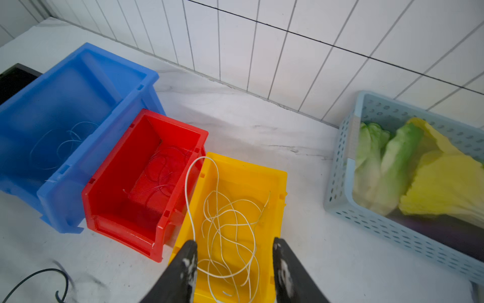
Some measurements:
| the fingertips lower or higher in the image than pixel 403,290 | Higher |
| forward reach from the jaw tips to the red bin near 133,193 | 171 mm |
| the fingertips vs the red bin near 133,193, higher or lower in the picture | Lower |
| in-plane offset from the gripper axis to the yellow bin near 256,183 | Right by 33 mm and down by 79 mm |
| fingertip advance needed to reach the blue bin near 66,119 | 228 mm |
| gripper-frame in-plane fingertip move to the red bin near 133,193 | Left by 179 mm and down by 104 mm |
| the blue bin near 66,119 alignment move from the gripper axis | Left by 303 mm and up by 2 mm |
